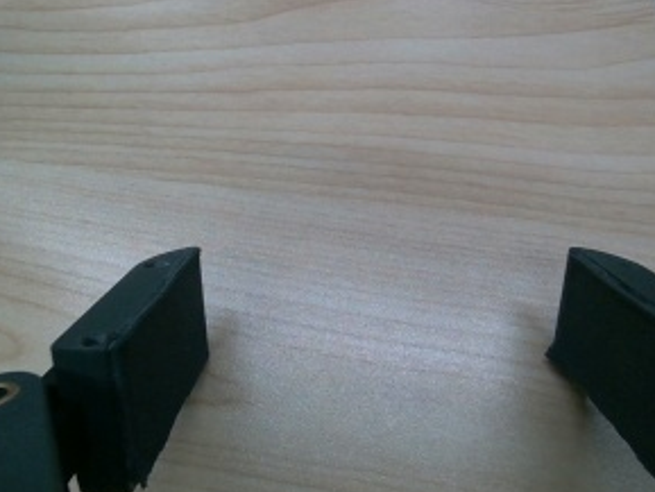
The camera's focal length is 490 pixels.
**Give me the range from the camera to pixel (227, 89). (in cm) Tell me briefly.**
From the lens, pixel (227, 89) is about 14.4 cm away.

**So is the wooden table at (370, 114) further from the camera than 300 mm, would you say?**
no

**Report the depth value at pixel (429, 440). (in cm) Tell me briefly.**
The camera sees pixel (429, 440) at a depth of 9.5 cm.

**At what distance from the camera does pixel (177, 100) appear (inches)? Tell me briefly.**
The estimated depth of pixel (177, 100) from the camera is 5.6 in.

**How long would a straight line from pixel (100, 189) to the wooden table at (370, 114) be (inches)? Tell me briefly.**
The vector from pixel (100, 189) to the wooden table at (370, 114) has a length of 2.9 in.

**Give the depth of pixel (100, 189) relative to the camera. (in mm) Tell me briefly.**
Measured from the camera, pixel (100, 189) is 127 mm away.

